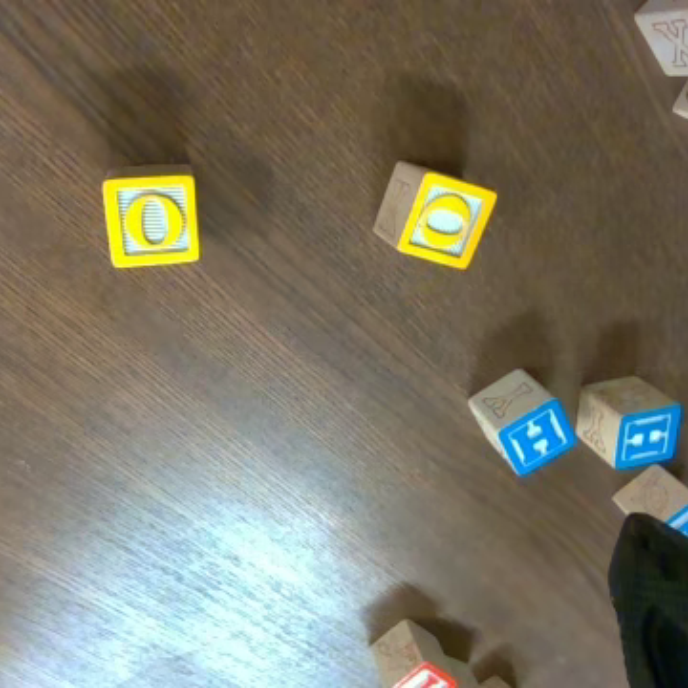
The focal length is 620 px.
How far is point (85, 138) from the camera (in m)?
0.225
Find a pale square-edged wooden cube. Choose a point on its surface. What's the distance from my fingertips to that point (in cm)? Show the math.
Where the fingertips would meet: at (262, 564), depth ≈ 9.5 cm
Pale square-edged wooden cube: at (631, 417), depth ≈ 27.7 cm
Ahead = object depth - fingertip depth = 27.7 - 9.5 = 18.2 cm
Right of the fingertips ≈ 16.4 cm
Down from the fingertips ≈ -0.1 cm
Distance = sqrt(ahead^2 + right^2 + down^2) = sqrt(18.2^2 + 16.4^2 + (-0.1)^2) = 24.5 cm
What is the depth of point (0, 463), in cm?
27.3
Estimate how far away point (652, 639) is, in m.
0.080
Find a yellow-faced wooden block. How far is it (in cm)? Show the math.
Location: (146, 192)
Opposite edges: (105, 219), (195, 212)
Span in pixels = sqrt((195 - 105)^2 + (219 - 212)^2) = 90 px
Actual span ≈ 3.0 cm
Depth = focal length * actual span / span in pixels = 620 * 3.0 / 90 = 20.7 cm
